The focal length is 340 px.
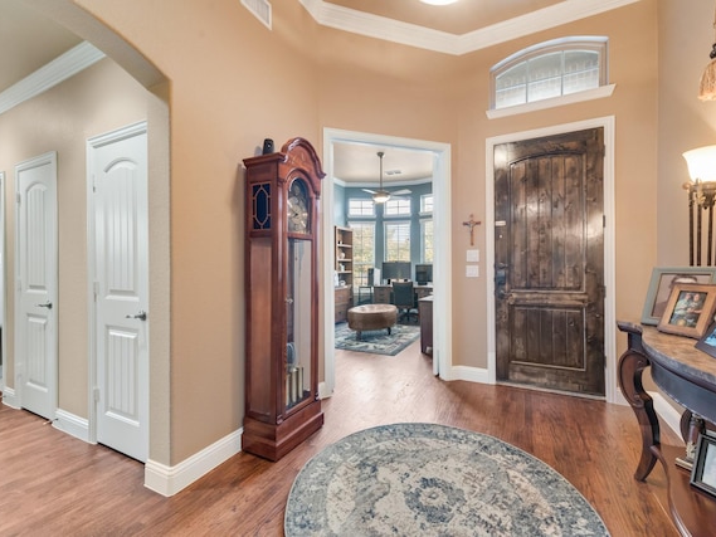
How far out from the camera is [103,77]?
2.41m

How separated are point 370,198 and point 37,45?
6423 millimetres

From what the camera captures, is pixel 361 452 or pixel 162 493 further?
pixel 361 452

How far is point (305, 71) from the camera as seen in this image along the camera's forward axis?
2.98m

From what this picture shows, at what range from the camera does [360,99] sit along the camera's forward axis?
3280 mm

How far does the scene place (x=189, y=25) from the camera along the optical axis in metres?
1.93

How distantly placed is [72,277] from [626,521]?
3.75 m

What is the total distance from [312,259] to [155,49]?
1.50 m

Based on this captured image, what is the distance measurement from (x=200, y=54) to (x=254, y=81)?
0.47m

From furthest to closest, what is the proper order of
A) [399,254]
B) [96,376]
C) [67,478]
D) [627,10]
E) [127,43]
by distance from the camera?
[399,254]
[627,10]
[96,376]
[67,478]
[127,43]

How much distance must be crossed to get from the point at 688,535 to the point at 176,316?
8.17ft

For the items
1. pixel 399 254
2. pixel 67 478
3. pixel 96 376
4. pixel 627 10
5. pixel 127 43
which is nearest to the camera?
pixel 127 43

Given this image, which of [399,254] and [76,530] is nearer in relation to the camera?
[76,530]

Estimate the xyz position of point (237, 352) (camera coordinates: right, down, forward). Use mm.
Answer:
(-794, 557, 2250)

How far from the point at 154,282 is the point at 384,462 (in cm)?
172

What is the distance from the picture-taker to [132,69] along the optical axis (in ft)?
5.90

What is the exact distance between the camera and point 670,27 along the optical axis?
8.36 ft

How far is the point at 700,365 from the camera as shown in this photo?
1065 mm

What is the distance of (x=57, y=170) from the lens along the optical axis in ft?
8.95

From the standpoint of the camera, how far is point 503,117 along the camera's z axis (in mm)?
3334

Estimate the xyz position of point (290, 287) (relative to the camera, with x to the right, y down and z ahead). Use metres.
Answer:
(-0.47, 0.13, 2.36)

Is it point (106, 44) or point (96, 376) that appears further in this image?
point (96, 376)

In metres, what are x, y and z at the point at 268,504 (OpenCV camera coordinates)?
(-0.46, 1.22, 1.75)
